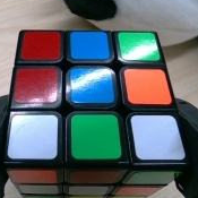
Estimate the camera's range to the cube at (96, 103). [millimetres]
79 millimetres
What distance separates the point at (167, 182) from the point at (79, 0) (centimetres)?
11.5 centimetres
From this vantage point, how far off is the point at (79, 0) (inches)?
5.9 inches
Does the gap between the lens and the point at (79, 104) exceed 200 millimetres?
No
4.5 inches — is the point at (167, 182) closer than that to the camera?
Yes
